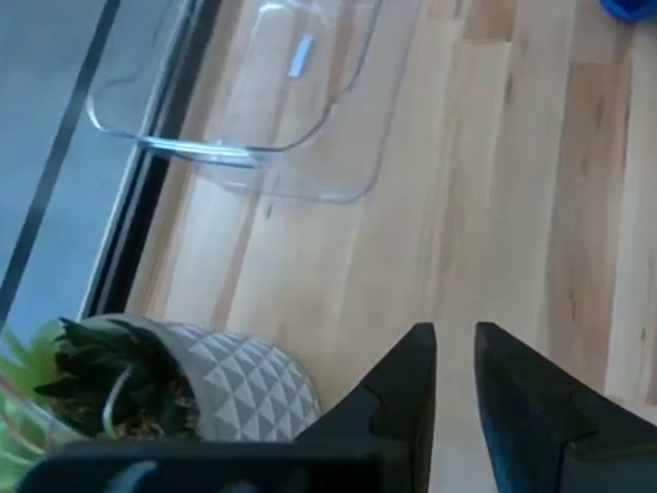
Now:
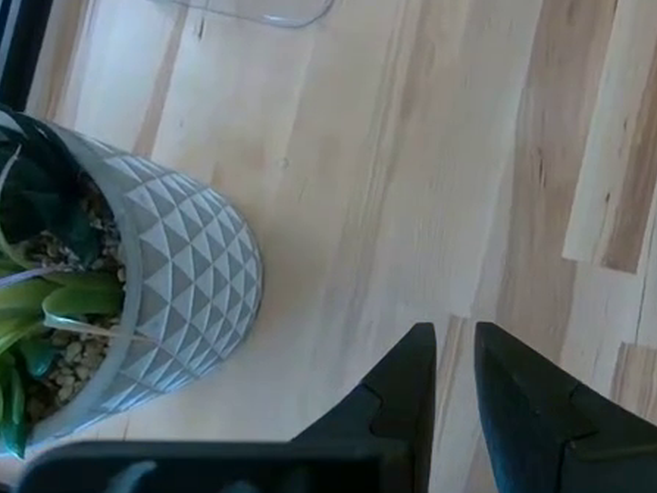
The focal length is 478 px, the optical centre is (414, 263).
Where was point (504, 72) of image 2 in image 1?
[530, 226]
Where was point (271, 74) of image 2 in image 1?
[326, 243]
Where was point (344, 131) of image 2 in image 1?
[390, 288]
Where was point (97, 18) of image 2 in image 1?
[190, 209]
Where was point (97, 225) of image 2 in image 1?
[182, 403]
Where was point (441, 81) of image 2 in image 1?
[474, 238]
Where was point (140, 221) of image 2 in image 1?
[215, 398]
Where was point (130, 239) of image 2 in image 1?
[206, 416]
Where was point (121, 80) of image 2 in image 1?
[205, 257]
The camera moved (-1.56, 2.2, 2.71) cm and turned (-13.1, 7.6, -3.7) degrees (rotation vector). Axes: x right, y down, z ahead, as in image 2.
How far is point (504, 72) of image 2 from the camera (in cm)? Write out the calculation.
In image 1: (530, 226)
Lens distortion: small
Corrected for the turn = (530, 226) rotated by (13.1, -7.6, 3.7) degrees = (474, 120)
Parallax in y = 120 - 72 = 48 px
Pixels from centre = 120 - 263 = -143 px
Depth = (focal length · move down - pixels from centre · move ahead) / parallax = (478 · 2.2 - (-143) · 2.71) / 48 = (1051.6 - (-387.53)) / 48 = 1439.13 / 48 = 30.0 cm
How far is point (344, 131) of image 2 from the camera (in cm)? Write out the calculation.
In image 1: (390, 288)
Lens distortion: small
Corrected for the turn = (390, 288) rotated by (13.1, -7.6, 3.7) degrees = (327, 173)
Parallax in y = 173 - 131 = 42 px
Pixels from centre = 173 - 263 = -90 px
Depth = (focal length · move down - pixels from centre · move ahead) / parallax = (478 · 2.2 - (-90) · 2.71) / 42 = (1051.6 - (-243.9)) / 42 = 1295.5 / 42 = 30.8 cm
